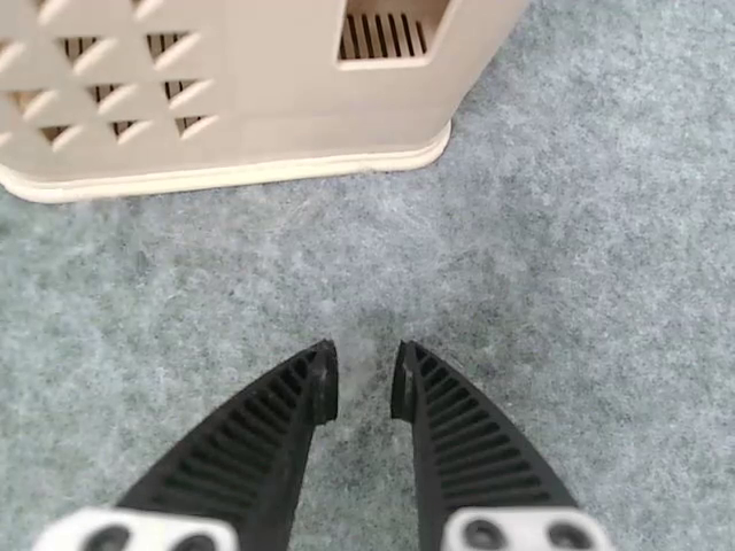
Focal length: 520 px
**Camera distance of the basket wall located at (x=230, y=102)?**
~0.12 metres

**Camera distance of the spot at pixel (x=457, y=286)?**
~0.17 metres

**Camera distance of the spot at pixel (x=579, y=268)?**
~0.18 metres

